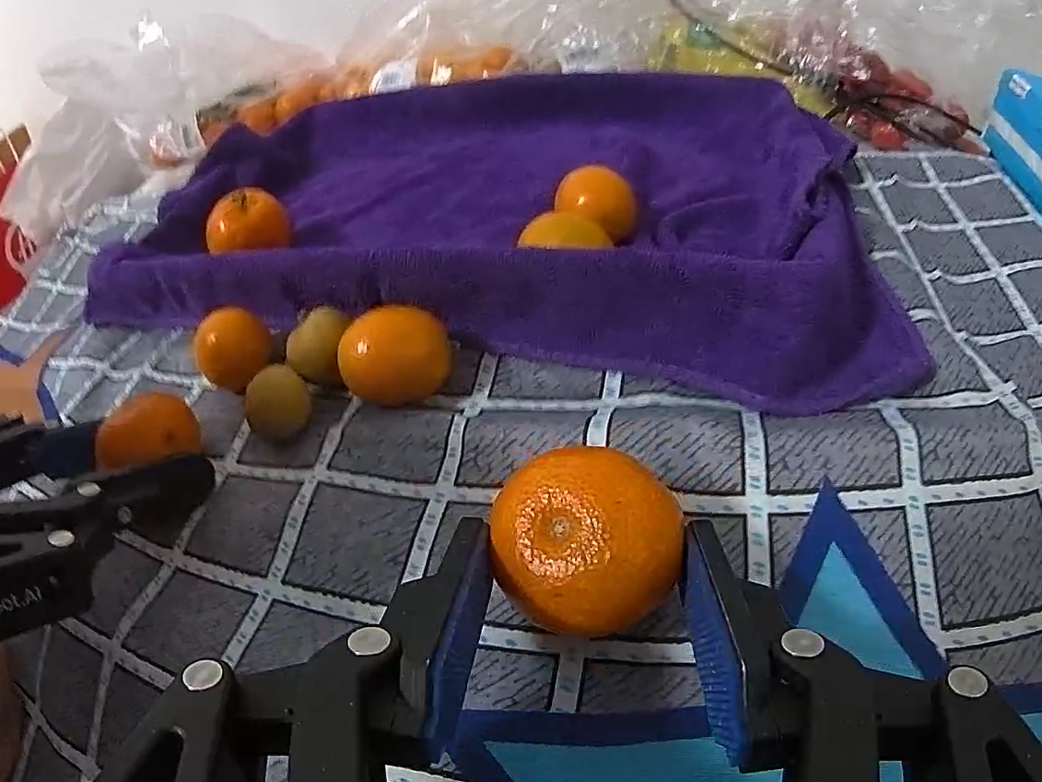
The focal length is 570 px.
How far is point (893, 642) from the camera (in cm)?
10.8
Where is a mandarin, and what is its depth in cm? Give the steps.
Position in the image: (585, 539)
Endpoints: (490, 542), (683, 542)
Apparent span = 683 − 490 = 193 px
Physical span ≈ 3.8 cm
Depth = focal length × physical span / apparent span = 570 × 3.8 / 193 = 11.2 cm
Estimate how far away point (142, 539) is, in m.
0.141
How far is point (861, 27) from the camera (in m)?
0.284
